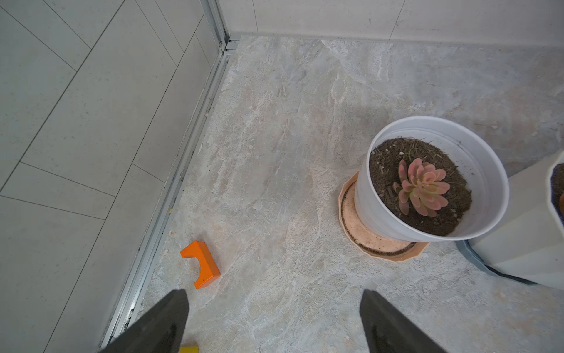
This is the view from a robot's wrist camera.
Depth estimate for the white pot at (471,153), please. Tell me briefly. Maybe 21.9 cm.
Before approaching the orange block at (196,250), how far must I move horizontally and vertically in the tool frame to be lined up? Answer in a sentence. Move 11.5 cm to the left and 12.5 cm down.
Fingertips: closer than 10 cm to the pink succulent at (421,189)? No.
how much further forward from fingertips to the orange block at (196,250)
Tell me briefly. 15.8 cm in the pointing direction.
